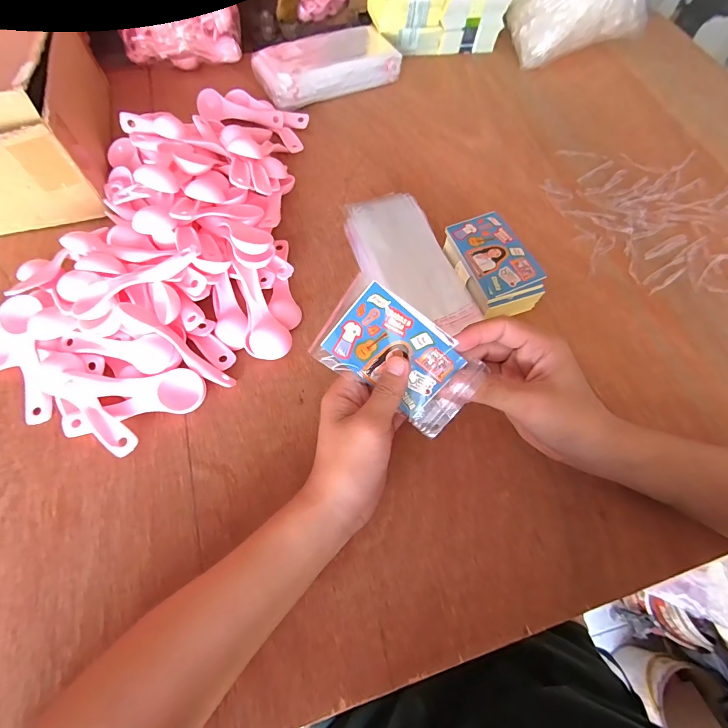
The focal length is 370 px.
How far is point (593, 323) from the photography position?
1.250ft

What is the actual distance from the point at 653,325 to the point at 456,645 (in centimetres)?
35.9

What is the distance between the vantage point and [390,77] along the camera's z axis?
0.54 metres

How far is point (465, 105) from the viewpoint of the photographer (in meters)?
0.53

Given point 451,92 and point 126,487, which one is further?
point 451,92

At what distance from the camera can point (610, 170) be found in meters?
0.48

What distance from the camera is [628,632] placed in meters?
1.07

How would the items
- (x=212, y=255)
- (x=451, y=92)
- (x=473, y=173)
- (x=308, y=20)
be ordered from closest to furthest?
(x=212, y=255) < (x=473, y=173) < (x=451, y=92) < (x=308, y=20)

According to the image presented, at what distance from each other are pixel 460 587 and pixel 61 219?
53.6cm

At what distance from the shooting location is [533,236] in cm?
42.9

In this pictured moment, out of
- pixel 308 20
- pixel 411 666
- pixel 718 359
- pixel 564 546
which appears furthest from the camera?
pixel 308 20

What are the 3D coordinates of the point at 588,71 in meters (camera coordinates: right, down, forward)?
(0.367, -0.479, 0.601)

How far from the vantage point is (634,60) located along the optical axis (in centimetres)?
61.6

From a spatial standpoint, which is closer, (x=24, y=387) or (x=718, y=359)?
(x=24, y=387)

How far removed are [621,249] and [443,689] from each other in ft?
1.66

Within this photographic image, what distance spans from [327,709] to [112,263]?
0.38 meters

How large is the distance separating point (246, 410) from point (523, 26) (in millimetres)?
688

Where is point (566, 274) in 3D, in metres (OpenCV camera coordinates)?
(0.225, -0.099, 0.408)

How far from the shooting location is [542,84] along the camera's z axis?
1.891ft

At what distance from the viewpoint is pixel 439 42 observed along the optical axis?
1.894 ft

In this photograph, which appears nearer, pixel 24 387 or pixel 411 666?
pixel 411 666

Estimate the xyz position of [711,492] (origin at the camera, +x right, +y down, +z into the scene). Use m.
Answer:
(0.240, 0.089, 0.254)

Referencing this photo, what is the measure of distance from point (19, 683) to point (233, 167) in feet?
1.43
